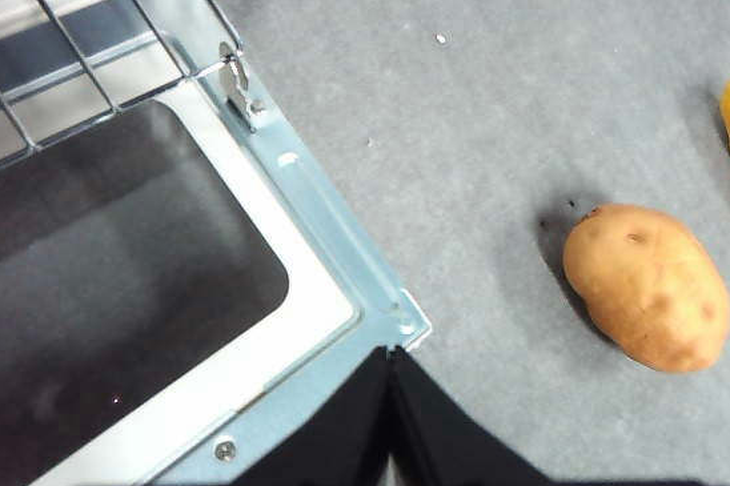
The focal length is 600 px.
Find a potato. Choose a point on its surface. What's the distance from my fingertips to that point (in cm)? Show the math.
Where the fingertips would meet: at (393, 389), depth ≈ 12.3 cm
Potato: at (649, 282), depth ≈ 28.3 cm
Ahead = object depth - fingertip depth = 28.3 - 12.3 = 16.0 cm
Right of the fingertips ≈ 12.1 cm
Down from the fingertips ≈ -1.2 cm
Distance = √(ahead² + right² + down²) = √(16.0² + 12.1² + (-1.2)²) = 20.1 cm
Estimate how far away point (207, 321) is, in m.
0.251
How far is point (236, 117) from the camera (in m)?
0.229
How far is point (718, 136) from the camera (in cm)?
39.9
